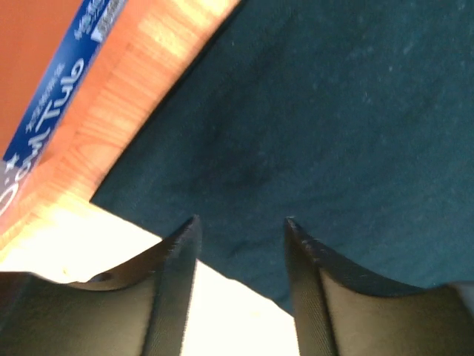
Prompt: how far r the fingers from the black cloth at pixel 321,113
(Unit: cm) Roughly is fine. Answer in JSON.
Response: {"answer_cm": 8}

